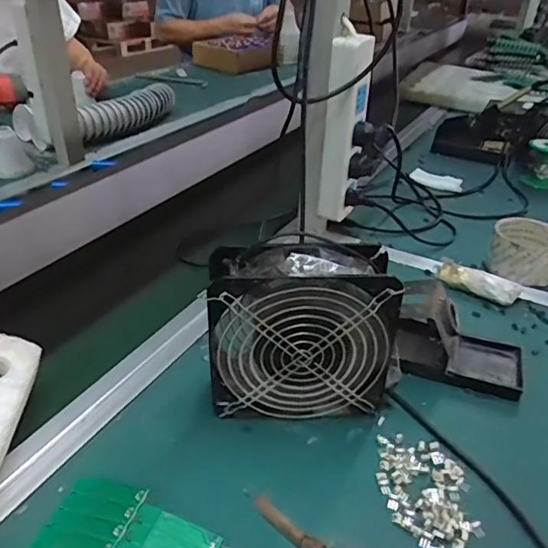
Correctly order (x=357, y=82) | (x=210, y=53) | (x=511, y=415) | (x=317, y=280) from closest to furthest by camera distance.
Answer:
1. (x=317, y=280)
2. (x=511, y=415)
3. (x=357, y=82)
4. (x=210, y=53)

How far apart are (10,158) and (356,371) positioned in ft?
2.444

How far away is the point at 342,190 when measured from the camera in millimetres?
678

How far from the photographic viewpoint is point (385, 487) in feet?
1.325

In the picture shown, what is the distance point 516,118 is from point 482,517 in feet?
2.945

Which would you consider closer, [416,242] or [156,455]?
[156,455]

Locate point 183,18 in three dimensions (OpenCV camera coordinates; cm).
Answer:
(-33.6, -94.7, 191.9)

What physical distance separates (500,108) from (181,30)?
1.303 m

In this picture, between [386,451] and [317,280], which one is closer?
[317,280]

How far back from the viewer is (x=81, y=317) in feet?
2.530

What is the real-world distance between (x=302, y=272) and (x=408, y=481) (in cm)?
18.6

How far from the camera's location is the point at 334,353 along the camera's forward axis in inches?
16.43

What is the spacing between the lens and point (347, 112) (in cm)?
61.4

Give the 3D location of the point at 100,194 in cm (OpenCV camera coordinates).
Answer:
(-25.1, -11.5, 74.9)

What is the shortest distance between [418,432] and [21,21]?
84.6 cm

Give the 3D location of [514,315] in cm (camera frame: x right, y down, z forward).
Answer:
(27.8, 4.8, 59.7)

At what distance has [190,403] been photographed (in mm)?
463

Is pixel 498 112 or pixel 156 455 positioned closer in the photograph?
pixel 156 455

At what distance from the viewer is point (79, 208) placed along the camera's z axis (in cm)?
74.5

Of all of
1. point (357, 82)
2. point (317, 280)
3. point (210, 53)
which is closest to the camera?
point (317, 280)

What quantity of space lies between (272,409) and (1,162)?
705 mm

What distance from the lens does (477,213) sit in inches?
32.46

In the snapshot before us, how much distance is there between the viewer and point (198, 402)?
1.515 ft
